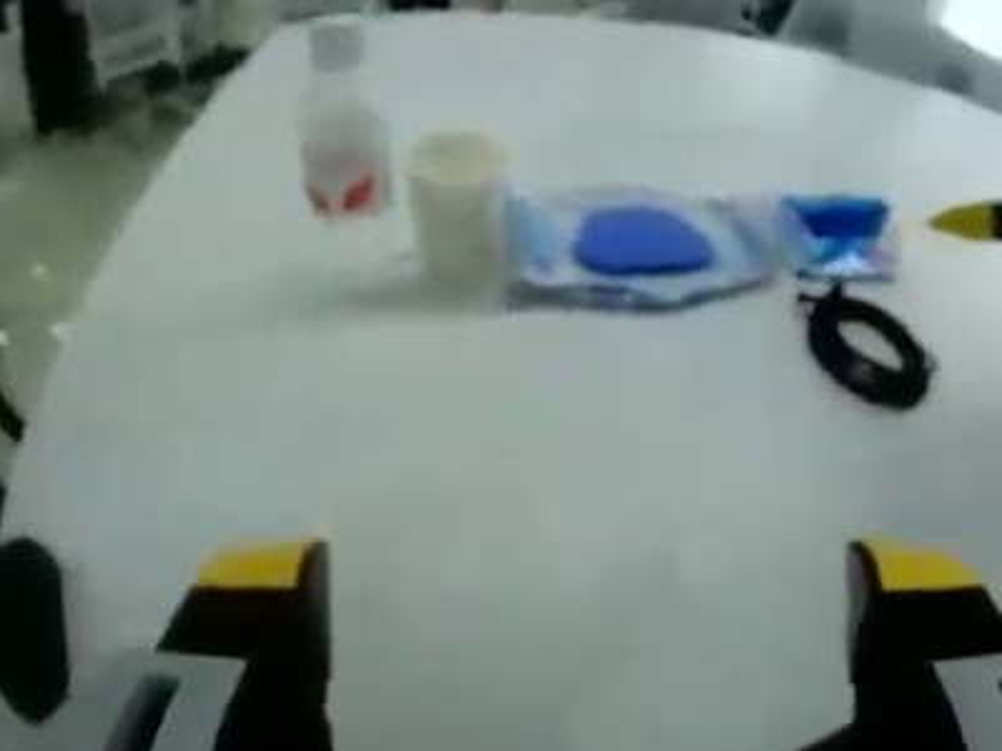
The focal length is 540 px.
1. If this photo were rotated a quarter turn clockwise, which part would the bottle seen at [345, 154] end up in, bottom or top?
top
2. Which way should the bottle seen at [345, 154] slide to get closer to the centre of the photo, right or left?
right
